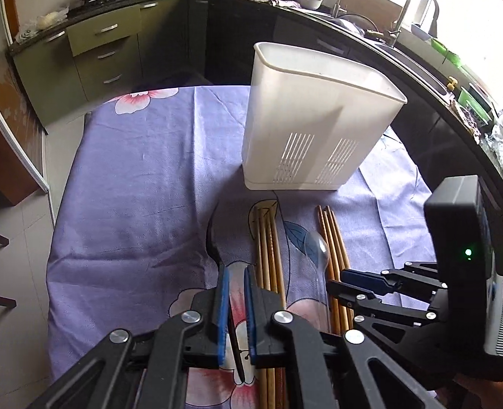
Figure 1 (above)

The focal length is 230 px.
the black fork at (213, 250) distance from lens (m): 0.229
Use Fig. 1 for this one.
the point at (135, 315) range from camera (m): 0.181
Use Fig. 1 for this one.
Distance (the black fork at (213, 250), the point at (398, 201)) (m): 0.291
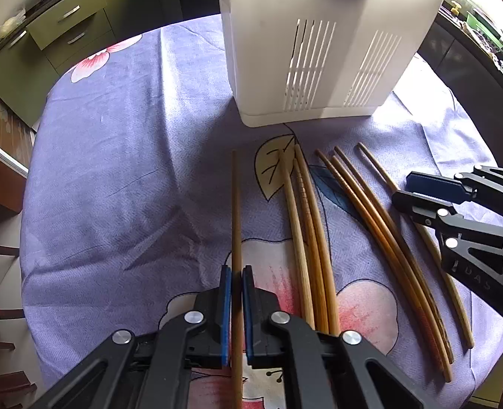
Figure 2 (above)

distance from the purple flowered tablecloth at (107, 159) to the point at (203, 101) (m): 0.098
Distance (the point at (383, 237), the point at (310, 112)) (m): 0.110
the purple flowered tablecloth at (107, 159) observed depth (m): 0.167
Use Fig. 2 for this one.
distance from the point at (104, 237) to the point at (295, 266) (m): 0.138
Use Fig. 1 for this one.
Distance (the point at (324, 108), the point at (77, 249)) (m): 0.288
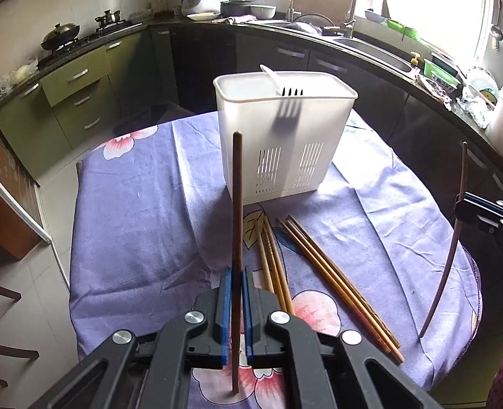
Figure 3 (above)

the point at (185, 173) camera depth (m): 0.339
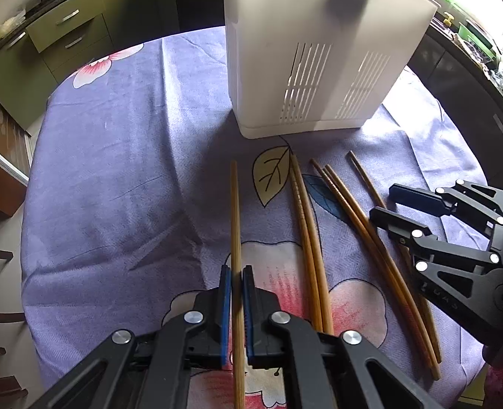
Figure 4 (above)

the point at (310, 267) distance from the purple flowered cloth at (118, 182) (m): 0.167
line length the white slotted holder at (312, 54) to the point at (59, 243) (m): 0.241
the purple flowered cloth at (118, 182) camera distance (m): 0.170
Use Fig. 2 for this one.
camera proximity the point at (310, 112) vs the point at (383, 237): point at (383, 237)
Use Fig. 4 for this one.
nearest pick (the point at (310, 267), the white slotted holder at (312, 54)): white slotted holder at (312, 54)
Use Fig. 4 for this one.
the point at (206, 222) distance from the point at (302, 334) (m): 0.111
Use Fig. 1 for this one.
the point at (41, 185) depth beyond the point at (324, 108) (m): 0.715
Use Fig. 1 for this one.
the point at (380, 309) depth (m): 0.135
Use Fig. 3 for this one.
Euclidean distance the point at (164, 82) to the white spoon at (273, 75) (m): 1.738
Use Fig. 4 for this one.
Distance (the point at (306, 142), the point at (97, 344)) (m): 0.241
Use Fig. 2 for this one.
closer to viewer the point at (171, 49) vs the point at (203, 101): point at (203, 101)
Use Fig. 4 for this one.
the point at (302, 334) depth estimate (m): 0.070
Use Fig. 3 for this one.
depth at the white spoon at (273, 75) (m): 0.210
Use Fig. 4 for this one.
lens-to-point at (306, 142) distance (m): 0.196
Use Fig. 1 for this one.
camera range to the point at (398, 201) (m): 0.312
